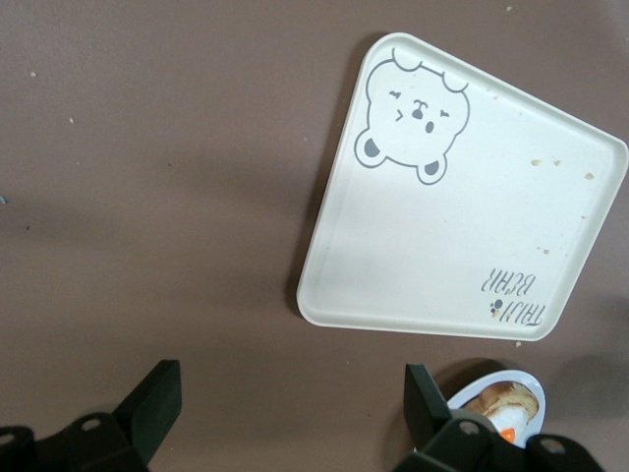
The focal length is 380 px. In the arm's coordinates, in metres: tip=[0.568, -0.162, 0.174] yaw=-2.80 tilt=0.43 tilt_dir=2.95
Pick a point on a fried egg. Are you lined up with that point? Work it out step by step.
Fried egg: at (506, 409)
Where the gripper would land: (228, 256)
Gap right in the image: about 0.302 m
Gap up in the image: about -0.224 m
Image right, in the arm's axes = (cos(yaw), sin(yaw)) = (cos(-2.80), sin(-2.80)) = (-0.942, -0.335)
Image up, in the arm's axes = (-sin(yaw), cos(yaw)) = (0.335, -0.942)
Move = gap right * image right + gap up * image up = 0.302 * (-0.942, -0.335) + (-0.224) * (0.335, -0.942) = (-0.360, 0.110) m
Target = tip + move = (0.568, -0.162) + (-0.360, 0.110) = (0.208, -0.052) m
Length of the move = sqrt((-0.360)^2 + 0.110^2) = 0.376 m
Lined up (within 0.02 m)? 0.376 >= 0.02, so no
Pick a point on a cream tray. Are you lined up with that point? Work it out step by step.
Cream tray: at (463, 247)
Where the gripper would land: (228, 256)
Gap right in the image: about 0.249 m
Gap up in the image: about -0.024 m, ignoring height (the point only appears above the landing spot because of the viewpoint)
Image right, in the arm's axes = (cos(yaw), sin(yaw)) = (cos(-2.80), sin(-2.80)) = (-0.942, -0.335)
Image up, in the arm's axes = (-sin(yaw), cos(yaw)) = (0.335, -0.942)
Move = gap right * image right + gap up * image up = 0.249 * (-0.942, -0.335) + (-0.024) * (0.335, -0.942) = (-0.243, -0.061) m
Target = tip + move = (0.568, -0.162) + (-0.243, -0.061) = (0.325, -0.223) m
Length of the move = sqrt((-0.243)^2 + (-0.061)^2) = 0.251 m
Lined up (within 0.02 m)? 0.251 >= 0.02, so no
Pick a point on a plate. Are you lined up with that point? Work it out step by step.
Plate: at (490, 380)
Where the gripper would land: (228, 256)
Gap right in the image: about 0.289 m
Gap up in the image: about -0.190 m
Image right, in the arm's axes = (cos(yaw), sin(yaw)) = (cos(-2.80), sin(-2.80)) = (-0.942, -0.335)
Image up, in the arm's axes = (-sin(yaw), cos(yaw)) = (0.335, -0.942)
Move = gap right * image right + gap up * image up = 0.289 * (-0.942, -0.335) + (-0.190) * (0.335, -0.942) = (-0.336, 0.082) m
Target = tip + move = (0.568, -0.162) + (-0.336, 0.082) = (0.232, -0.080) m
Length of the move = sqrt((-0.336)^2 + 0.082^2) = 0.346 m
Lined up (within 0.02 m)? 0.346 >= 0.02, so no
